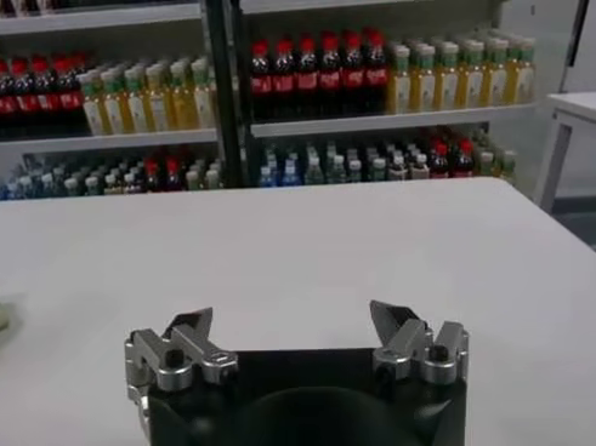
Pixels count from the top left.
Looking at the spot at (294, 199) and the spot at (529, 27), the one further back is the spot at (529, 27).
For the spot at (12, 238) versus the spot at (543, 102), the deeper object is the spot at (543, 102).
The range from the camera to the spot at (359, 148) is 5 feet.
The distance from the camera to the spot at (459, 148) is 4 feet.
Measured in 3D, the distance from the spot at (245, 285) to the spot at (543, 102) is 4 feet.
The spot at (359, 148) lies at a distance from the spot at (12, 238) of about 4 feet.
